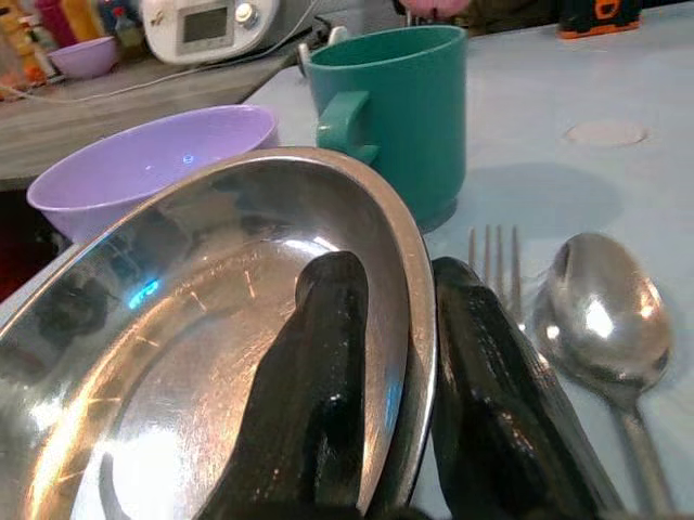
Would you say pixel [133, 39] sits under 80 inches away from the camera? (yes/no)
yes
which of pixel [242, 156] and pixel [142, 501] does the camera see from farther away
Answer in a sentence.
That would be pixel [242, 156].
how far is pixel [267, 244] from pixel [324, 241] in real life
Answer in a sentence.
My estimate is 1.0 inches.
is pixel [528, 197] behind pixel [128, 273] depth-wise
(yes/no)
yes
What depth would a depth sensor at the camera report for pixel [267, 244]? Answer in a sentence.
It's roughly 6.6 inches from the lens.
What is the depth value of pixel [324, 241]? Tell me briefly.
Estimated at 6.2 inches.
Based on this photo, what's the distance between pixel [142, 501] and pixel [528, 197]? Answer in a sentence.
I get 9.0 inches.
